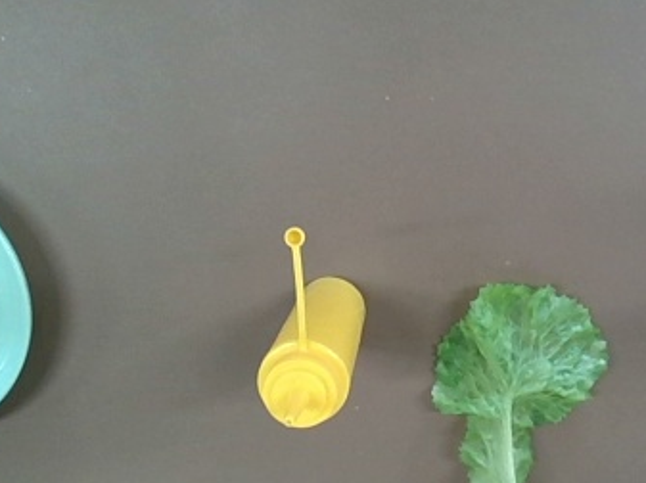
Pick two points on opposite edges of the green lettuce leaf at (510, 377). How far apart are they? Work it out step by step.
Real span ~ 14.3 cm
Edges: (464, 469), (556, 290)
Span in the image = sqrt((556 - 464)**2 + (469 - 290)**2) = 201 px
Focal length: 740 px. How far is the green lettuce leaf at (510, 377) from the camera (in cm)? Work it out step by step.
Depth = focal length * real span / span in the image = 740 * 14.3 / 201 = 52.6 cm
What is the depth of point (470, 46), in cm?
47.1
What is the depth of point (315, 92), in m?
0.476
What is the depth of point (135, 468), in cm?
54.7
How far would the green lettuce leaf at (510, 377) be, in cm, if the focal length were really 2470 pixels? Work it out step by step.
Depth = focal length * real span / span in the image = 2470 * 14.3 / 201 = 175.7 cm
